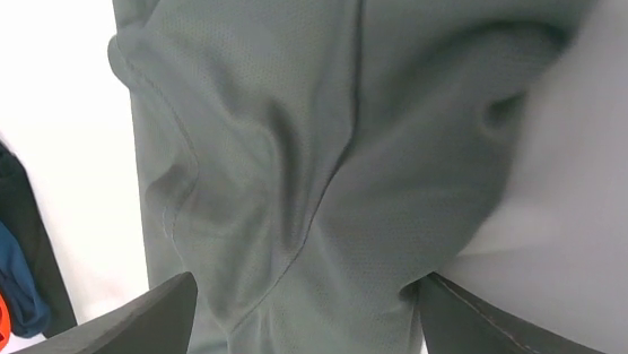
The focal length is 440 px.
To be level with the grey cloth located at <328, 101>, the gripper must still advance 4 centimeters.
